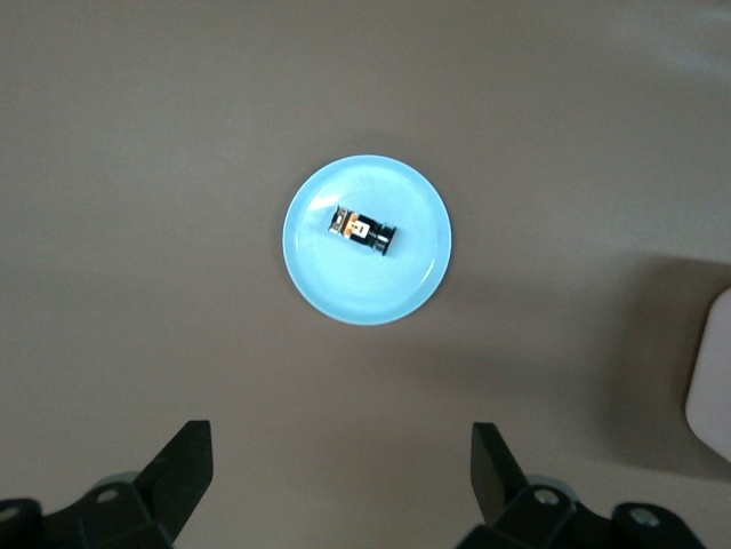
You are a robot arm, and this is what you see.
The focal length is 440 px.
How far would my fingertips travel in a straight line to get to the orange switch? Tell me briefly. 327 mm in a straight line.
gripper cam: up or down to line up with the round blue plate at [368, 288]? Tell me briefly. Move up in the image.
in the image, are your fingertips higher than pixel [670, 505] Yes.
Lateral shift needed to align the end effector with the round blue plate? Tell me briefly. Roughly 9 mm to the right.
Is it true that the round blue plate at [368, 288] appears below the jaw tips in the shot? No.
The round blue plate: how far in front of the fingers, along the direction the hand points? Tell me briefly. About 343 mm.
